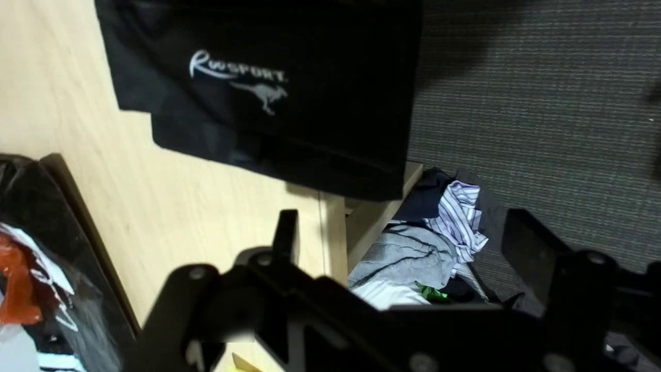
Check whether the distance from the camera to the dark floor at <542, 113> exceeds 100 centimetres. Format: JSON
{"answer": false}
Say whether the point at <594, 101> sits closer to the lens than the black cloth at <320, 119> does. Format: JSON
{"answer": false}
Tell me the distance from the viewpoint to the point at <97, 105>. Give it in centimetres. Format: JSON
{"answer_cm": 27.7}
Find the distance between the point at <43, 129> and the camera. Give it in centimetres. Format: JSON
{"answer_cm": 33.1}
